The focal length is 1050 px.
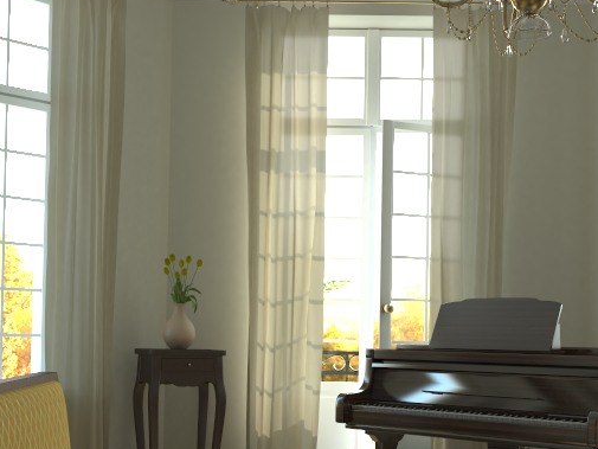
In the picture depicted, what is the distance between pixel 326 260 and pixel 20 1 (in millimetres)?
2677

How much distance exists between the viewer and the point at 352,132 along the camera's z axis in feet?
24.7

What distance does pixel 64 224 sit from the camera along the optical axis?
629cm

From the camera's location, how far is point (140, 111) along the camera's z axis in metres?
6.98

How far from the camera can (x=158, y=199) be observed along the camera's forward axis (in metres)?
7.05

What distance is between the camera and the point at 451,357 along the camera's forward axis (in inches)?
217

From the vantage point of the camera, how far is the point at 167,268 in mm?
6753

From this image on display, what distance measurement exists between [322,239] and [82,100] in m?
1.79

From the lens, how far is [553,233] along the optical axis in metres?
7.21

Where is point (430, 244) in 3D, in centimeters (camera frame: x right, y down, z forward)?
(86, 14, 699)

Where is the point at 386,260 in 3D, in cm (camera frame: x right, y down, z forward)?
(59, 24, 714)

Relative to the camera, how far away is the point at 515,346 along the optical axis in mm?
5336

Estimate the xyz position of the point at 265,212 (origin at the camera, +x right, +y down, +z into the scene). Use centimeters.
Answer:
(-22, -8, 695)

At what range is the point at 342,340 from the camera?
7.38 m

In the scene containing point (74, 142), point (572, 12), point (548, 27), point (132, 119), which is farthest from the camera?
point (572, 12)

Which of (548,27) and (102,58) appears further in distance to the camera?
(102,58)

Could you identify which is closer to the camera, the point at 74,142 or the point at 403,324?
the point at 74,142

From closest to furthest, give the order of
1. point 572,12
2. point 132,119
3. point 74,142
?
point 74,142, point 132,119, point 572,12

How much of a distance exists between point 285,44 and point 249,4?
443 millimetres

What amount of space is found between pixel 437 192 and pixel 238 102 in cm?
147

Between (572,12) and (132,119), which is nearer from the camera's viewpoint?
(132,119)

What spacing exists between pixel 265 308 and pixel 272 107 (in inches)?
52.6

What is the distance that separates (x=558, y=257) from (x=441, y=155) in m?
1.06
